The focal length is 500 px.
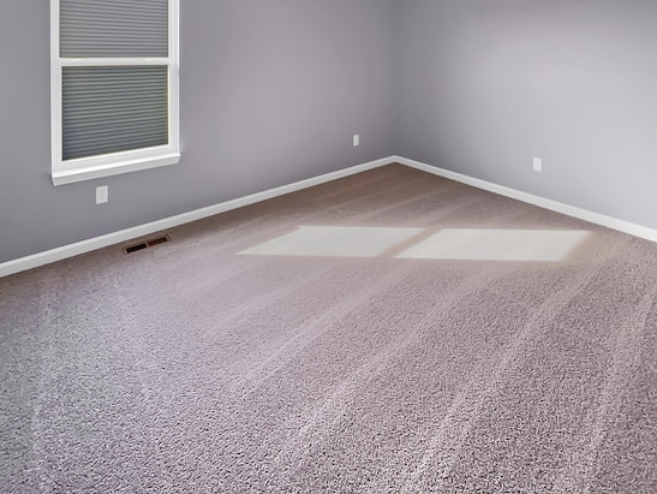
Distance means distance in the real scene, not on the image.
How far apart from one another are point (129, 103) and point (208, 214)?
3.55 ft

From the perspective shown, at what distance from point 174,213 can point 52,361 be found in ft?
6.31

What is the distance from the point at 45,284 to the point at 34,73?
1.29 metres

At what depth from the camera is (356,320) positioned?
8.90 ft

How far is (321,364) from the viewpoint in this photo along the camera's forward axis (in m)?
2.32

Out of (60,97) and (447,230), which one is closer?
(60,97)

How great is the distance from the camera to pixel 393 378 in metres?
2.22

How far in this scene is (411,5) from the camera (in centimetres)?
545

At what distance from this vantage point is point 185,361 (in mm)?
2341

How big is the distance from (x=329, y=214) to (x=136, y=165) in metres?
1.64

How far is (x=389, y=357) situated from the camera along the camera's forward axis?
237 centimetres

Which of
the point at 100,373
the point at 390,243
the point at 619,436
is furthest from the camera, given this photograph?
the point at 390,243

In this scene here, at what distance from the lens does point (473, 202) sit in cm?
474

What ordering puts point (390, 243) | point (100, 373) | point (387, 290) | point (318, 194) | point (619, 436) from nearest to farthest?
1. point (619, 436)
2. point (100, 373)
3. point (387, 290)
4. point (390, 243)
5. point (318, 194)

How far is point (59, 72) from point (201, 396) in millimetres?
2386

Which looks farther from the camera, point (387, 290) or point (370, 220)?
point (370, 220)

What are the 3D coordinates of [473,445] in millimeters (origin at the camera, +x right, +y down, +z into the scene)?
(523, 712, 1830)

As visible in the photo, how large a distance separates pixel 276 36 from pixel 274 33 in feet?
0.14

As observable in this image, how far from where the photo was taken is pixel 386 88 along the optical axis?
578cm

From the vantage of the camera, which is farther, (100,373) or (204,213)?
(204,213)

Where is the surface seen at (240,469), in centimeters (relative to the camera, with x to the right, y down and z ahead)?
(-30, 75, 173)

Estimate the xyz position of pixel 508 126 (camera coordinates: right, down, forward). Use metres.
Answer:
(1.72, -1.15, 4.76)

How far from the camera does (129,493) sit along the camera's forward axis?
5.33 ft
